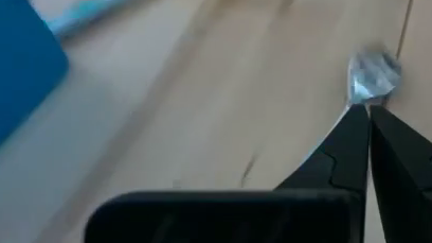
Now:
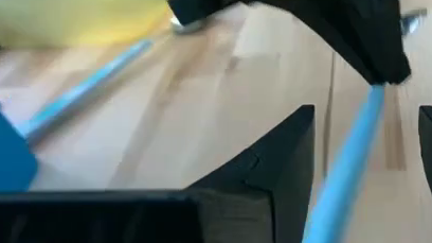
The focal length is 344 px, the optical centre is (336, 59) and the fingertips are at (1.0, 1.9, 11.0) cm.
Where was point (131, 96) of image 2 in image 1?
[171, 10]
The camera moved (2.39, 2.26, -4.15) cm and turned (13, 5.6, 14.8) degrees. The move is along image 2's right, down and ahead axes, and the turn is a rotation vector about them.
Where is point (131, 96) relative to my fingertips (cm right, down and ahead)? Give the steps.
Match in image 1: (171, 10)
Lens distortion: small
With the camera's turn undone = (171, 10) rotated by (-13, -5.6, -14.8) degrees = (129, 138)
Disparity in y = 138 - 96 = 42 px
Pixels from centre = 138 - 59 = 79 px
Depth = (focal length * move down - pixels from centre * move ahead) / disparity = (344 * 2.26 - 79 * (-4.15)) / 42 = (777.44 - (-327.85)) / 42 = 1105.29 / 42 = 26.3 cm
Right of the camera ~ -15.9 cm
Down from the camera ~ 2.8 cm
From the fingertips = (right, down, depth) - fingertips = (-15.9, 2.8, 26.3) - (1.0, 1.9, 11.0) = (-16.9, 0.9, 15.3) cm
Between the fingers? no
